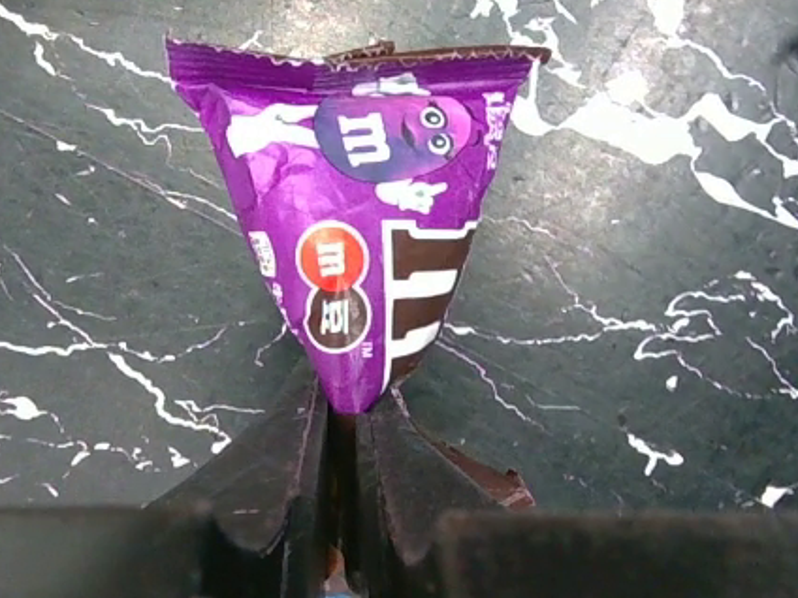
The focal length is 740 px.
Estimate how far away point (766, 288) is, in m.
0.179
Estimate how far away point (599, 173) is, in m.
0.173
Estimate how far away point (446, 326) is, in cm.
18.3
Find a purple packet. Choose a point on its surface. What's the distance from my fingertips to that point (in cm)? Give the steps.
Where the fingertips would meet: pixel (343, 386), depth ~ 14.9 cm
Purple packet: pixel (356, 157), depth ~ 11.7 cm
Forward = object depth - fingertip depth = 11.7 - 14.9 = -3.2 cm
Right of the fingertips ~ 0.2 cm
Down from the fingertips ~ -4.0 cm
Total distance = sqrt(forward**2 + right**2 + down**2) = sqrt((-3.2)**2 + 0.2**2 + (-4.0)**2) = 5.1 cm
